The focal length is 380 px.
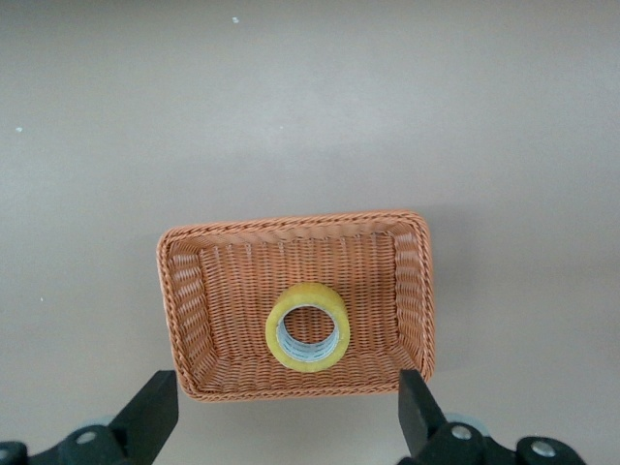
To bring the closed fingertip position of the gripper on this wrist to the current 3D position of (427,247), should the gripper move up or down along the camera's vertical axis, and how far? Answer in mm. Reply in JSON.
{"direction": "up", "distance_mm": 49}

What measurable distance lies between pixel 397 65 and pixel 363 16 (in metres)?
0.074

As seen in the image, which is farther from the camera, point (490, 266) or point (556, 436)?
point (556, 436)

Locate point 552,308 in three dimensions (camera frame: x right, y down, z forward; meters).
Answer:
(0.345, 0.104, 0.537)

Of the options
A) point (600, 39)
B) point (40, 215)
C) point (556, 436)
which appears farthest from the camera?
point (556, 436)

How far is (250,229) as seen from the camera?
46.5cm

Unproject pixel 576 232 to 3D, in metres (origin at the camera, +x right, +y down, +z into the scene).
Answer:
(0.366, -0.005, 0.516)

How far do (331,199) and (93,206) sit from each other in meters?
0.336

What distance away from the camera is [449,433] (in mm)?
105

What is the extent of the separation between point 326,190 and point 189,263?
21.4 centimetres

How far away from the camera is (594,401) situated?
1.841 ft

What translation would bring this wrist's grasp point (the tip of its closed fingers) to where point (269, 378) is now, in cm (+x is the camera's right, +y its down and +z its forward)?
(-5.0, 13.6, 35.9)

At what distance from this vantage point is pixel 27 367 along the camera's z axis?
575 mm

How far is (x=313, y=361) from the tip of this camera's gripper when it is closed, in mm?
348

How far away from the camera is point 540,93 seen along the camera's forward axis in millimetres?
484

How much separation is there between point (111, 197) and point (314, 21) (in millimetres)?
361

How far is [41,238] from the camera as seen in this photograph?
53.7 centimetres

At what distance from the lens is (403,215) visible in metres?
0.456

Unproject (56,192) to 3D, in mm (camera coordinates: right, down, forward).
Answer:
(-361, -63, 524)

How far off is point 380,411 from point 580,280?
1.143 feet

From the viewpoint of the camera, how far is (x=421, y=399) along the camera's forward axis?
0.124 metres

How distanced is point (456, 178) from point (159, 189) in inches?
16.07

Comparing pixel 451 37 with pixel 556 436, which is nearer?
pixel 451 37

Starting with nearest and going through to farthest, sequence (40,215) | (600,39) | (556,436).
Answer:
(600,39) < (40,215) < (556,436)

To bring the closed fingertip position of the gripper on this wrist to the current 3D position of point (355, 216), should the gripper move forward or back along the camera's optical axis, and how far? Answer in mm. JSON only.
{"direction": "forward", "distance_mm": 291}

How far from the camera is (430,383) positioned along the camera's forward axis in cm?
56.4
